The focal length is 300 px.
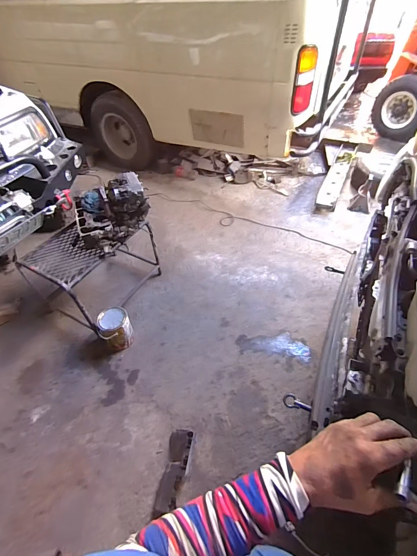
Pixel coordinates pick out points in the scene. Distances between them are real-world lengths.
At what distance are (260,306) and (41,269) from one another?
127.8 centimetres

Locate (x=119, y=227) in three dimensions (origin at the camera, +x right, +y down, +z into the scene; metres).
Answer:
(-0.492, -0.280, 1.639)

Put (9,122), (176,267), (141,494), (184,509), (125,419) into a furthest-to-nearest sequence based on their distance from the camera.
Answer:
1. (176,267)
2. (9,122)
3. (125,419)
4. (141,494)
5. (184,509)

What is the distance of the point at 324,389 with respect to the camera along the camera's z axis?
1.065m

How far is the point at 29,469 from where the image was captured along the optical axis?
136.5 cm

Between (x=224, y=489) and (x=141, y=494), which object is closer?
(x=224, y=489)

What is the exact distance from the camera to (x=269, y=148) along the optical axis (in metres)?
2.352

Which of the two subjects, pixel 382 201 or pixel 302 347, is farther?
pixel 302 347

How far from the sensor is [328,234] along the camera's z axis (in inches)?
95.03

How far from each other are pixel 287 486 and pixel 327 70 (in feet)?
8.622

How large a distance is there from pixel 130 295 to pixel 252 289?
2.736ft

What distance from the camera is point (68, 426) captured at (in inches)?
57.74

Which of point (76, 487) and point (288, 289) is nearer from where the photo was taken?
point (76, 487)

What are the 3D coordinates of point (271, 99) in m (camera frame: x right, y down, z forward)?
(0.444, -1.249, 2.084)

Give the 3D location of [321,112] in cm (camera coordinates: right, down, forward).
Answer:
(87.3, -128.2, 230.2)

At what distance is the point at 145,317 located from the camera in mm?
1874

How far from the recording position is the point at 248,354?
5.554 ft

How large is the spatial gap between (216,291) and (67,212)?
131.5 centimetres

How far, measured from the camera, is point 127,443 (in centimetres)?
142.4

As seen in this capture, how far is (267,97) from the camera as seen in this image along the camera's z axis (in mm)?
2085

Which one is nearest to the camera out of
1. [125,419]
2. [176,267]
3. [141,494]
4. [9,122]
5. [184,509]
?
[184,509]

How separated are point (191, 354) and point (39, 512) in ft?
3.055

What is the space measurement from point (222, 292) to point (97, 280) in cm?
92.2
